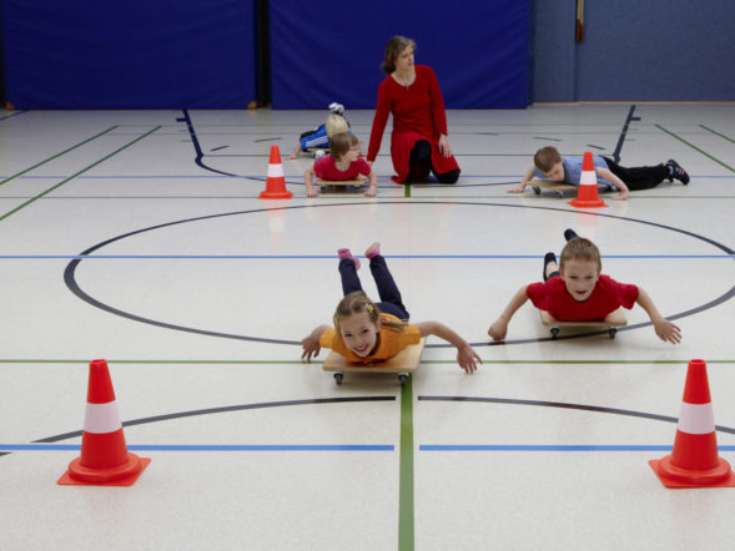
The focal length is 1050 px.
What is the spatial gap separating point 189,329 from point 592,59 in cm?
1097

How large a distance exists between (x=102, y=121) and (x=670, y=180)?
721 centimetres

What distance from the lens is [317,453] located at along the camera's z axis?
10.6ft

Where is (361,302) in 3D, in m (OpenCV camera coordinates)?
(-0.02, 0.09, 3.56)

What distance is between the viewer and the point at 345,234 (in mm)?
6281

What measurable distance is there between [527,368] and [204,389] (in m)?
1.19

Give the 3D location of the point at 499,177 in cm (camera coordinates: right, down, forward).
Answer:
(106, -78, 836)

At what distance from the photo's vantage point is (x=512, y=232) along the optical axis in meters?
6.29

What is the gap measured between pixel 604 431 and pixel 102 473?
5.06 ft

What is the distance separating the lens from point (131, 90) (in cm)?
1386

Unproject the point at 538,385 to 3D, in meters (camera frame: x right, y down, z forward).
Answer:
(0.61, 0.39, 3.72)

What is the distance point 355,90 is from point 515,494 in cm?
1113

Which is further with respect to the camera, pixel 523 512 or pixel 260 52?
pixel 260 52

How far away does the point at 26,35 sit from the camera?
13696 millimetres

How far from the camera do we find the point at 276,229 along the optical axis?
6.49 meters

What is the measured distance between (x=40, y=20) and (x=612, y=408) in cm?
1191

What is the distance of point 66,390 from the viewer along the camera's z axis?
148 inches

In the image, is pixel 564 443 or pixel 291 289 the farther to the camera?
pixel 291 289

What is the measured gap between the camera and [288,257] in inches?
225

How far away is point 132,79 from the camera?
13818 millimetres

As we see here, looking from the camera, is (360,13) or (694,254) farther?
(360,13)

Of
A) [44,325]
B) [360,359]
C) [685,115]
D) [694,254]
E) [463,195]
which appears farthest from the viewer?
[685,115]

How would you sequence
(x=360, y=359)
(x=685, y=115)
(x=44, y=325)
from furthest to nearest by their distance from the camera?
(x=685, y=115), (x=44, y=325), (x=360, y=359)
